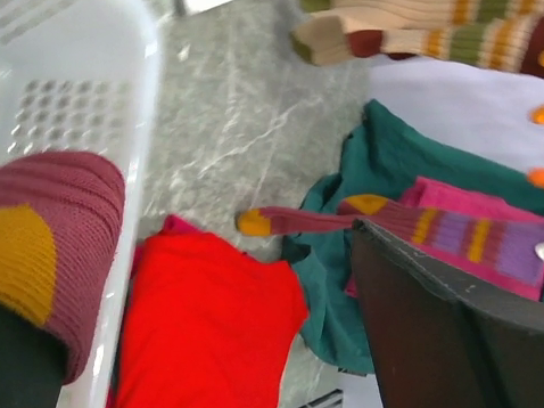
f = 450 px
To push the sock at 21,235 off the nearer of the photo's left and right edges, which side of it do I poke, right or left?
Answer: right
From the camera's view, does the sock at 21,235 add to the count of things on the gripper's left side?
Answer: yes
